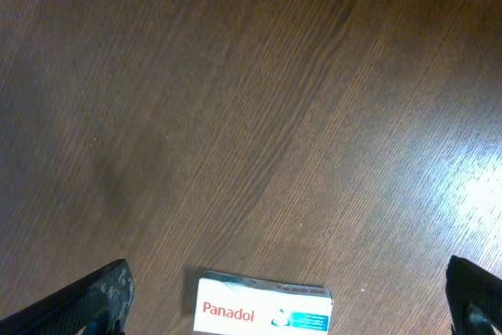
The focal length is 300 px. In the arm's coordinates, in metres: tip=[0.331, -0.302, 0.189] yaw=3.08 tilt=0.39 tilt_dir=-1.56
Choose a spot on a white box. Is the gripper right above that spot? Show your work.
White box: pixel (246, 306)
Spot straight below the gripper: (285, 194)
Error right in the image ~ -0.034 m
Error up in the image ~ -0.097 m
Image right, in the arm's axes = (cos(yaw), sin(yaw)) = (cos(3.08), sin(3.08)) = (-0.998, 0.062)
Image up, in the arm's axes = (-sin(yaw), cos(yaw)) = (-0.062, -0.998)
Move = error right * image right + error up * image up = -0.034 * (-0.998, 0.062) + (-0.097) * (-0.062, -0.998) = (0.040, 0.095) m
New position = tip + move = (0.331, -0.302) + (0.040, 0.095) = (0.371, -0.207) m
Length of the move = sqrt(0.040**2 + 0.095**2) = 0.103 m
Lined up (within 0.02 m)? 0.103 >= 0.02, so no
